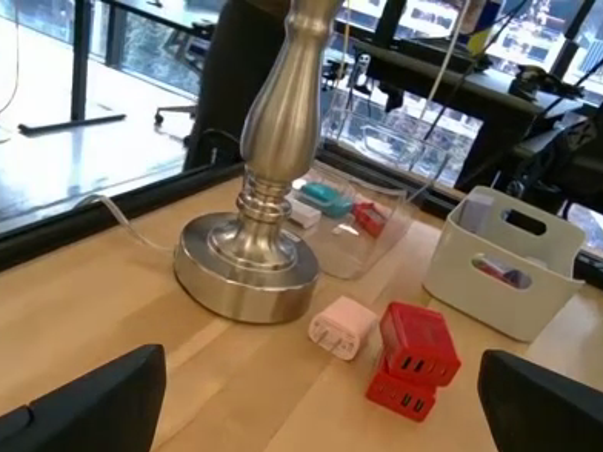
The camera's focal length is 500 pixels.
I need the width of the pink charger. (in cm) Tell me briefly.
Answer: I'd put it at 4.1 centimetres.
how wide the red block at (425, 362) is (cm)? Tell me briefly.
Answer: 4.7 centimetres, roughly.
